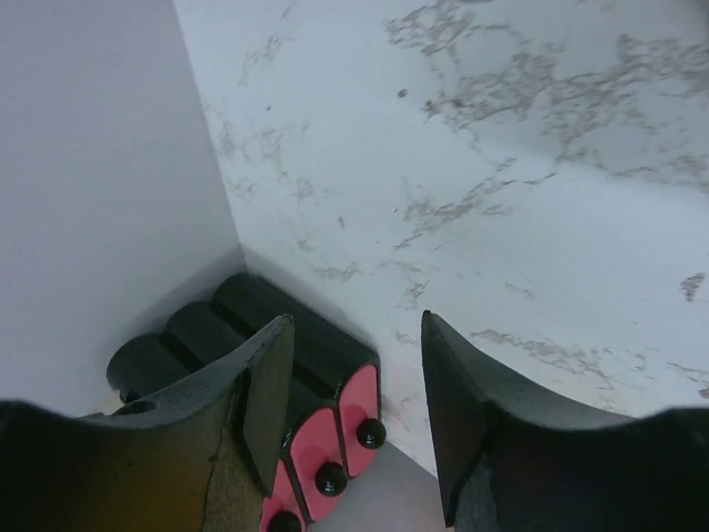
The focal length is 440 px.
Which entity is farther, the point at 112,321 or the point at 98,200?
the point at 112,321

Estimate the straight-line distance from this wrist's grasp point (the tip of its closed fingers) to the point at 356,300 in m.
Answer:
0.24

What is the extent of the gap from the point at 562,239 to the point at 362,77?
14.6 centimetres

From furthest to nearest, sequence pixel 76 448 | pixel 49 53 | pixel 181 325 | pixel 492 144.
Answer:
1. pixel 181 325
2. pixel 49 53
3. pixel 492 144
4. pixel 76 448

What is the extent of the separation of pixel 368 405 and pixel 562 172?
306 millimetres

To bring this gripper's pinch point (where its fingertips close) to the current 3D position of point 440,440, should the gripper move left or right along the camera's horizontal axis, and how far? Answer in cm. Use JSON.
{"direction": "right", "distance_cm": 2.3}

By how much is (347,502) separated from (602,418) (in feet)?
1.67

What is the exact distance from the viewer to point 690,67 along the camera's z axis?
15.4 centimetres

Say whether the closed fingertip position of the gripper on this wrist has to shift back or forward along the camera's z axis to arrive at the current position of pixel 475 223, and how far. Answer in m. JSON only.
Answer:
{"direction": "forward", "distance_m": 0.107}

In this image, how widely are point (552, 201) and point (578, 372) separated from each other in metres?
0.11

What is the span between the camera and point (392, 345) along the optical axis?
1.278ft

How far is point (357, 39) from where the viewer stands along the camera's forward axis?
9.62 inches

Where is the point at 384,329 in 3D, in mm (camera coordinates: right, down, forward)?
(21, 55, 385)

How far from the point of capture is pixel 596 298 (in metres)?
0.23

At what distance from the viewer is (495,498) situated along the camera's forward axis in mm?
69

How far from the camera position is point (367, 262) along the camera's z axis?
350mm

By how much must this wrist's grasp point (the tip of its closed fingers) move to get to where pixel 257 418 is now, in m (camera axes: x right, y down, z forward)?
(-0.022, 0.016, -0.051)

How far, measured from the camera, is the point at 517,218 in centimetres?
23.6

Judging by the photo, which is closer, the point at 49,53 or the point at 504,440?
the point at 504,440

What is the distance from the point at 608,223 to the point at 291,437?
27.5 cm

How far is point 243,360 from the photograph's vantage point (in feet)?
0.33

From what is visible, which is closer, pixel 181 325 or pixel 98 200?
pixel 98 200

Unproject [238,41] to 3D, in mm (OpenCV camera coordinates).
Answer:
(-89, -165, 315)

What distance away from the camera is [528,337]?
0.901 ft

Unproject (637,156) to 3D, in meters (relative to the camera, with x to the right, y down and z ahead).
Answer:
(0.116, -0.047, 0.180)

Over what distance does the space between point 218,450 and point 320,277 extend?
1.121ft

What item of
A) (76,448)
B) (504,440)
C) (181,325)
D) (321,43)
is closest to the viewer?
(76,448)
